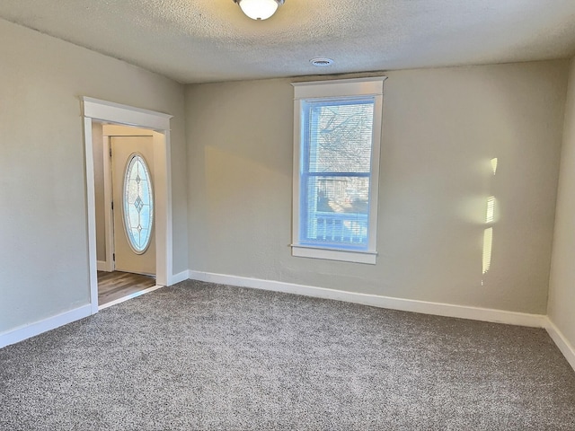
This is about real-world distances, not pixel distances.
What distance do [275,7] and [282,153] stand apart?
7.04 feet

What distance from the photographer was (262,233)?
14.8 feet

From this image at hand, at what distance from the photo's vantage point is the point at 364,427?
2074 millimetres

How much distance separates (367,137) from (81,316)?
10.7 ft

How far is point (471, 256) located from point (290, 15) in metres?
2.71

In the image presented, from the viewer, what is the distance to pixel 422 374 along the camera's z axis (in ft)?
8.65

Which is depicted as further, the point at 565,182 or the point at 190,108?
the point at 190,108

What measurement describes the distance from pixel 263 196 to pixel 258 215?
246 millimetres

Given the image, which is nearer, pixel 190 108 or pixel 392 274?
pixel 392 274

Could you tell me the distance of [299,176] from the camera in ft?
13.9

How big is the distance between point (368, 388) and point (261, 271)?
230cm

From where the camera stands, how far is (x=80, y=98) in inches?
132

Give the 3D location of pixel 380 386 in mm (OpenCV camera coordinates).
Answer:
(608, 1120, 2490)

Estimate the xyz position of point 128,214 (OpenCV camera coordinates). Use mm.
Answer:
(-2189, -19, 5227)

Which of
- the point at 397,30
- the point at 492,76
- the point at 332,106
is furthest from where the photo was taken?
the point at 332,106

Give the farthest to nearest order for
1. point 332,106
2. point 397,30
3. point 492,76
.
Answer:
point 332,106, point 492,76, point 397,30

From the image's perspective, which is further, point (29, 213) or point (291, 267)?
point (291, 267)

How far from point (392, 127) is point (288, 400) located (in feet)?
8.90

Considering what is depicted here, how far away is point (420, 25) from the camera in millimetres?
2623

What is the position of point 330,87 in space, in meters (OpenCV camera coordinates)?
(0.45, -1.34, 3.99)

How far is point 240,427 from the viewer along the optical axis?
2.07m

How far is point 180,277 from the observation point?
4.80 m

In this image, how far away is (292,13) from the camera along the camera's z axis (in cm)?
247
